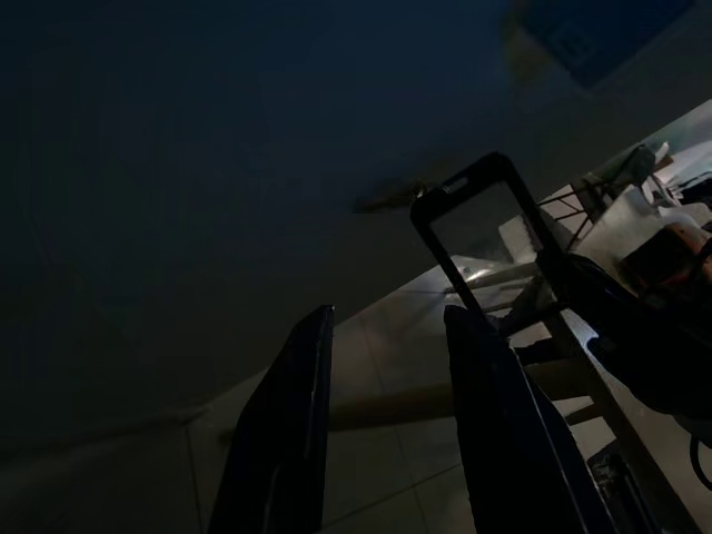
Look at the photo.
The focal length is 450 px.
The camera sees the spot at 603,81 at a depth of 20.9 cm.
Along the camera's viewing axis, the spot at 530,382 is 7.8 cm out.
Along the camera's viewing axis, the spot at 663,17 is 18.5 cm out.
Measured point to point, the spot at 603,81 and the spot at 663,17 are 3.2 cm apart.
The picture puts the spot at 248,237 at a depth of 27.7 cm.
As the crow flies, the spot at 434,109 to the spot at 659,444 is 40.5 cm.
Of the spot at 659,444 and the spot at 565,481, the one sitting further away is the spot at 659,444.
